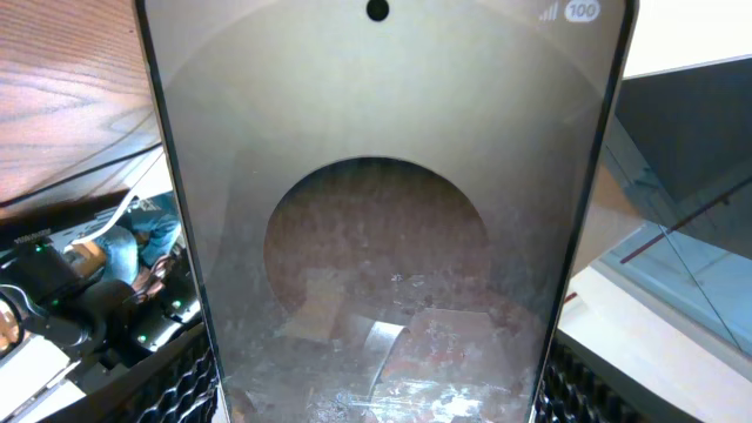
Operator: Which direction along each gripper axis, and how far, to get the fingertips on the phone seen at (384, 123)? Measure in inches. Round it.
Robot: To touch the phone, the robot must shift its gripper 0 inches to the right, 2 inches up and 0 inches back.
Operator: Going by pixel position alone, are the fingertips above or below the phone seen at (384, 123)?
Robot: In the picture, the fingertips are below the phone seen at (384, 123).
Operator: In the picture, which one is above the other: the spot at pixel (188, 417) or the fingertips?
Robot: In the picture, the fingertips are above the spot at pixel (188, 417).
